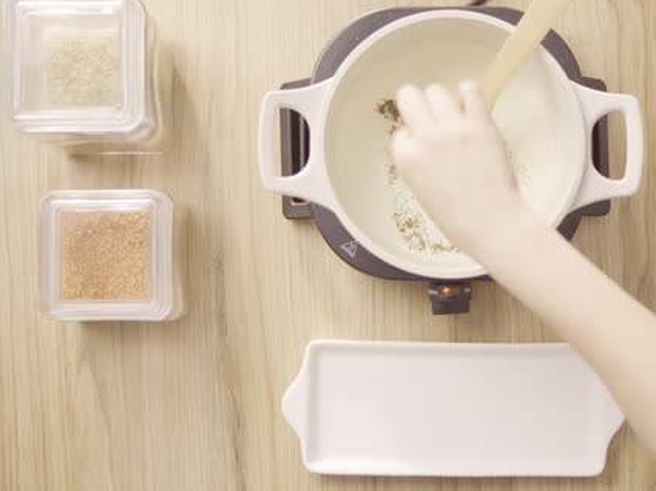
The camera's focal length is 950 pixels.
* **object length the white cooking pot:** 31 cm
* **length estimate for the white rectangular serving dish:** 29 cm
